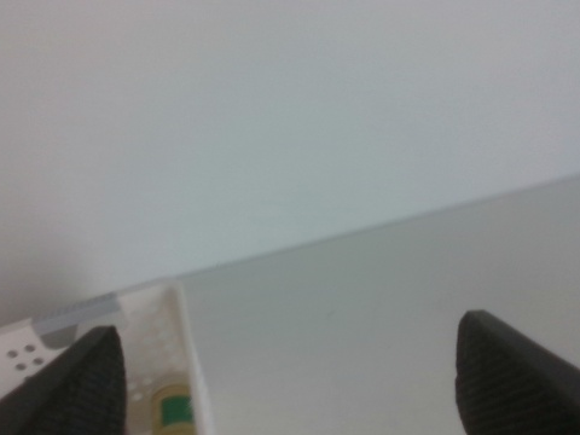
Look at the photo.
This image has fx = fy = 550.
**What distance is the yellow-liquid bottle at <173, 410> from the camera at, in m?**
0.46 meters.

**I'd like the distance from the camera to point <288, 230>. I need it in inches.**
26 inches.

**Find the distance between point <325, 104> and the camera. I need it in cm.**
56 centimeters.

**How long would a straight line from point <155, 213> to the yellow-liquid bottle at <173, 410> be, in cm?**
23 centimeters.

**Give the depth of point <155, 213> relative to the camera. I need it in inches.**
24 inches.

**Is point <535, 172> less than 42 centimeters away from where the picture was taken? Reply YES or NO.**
NO.

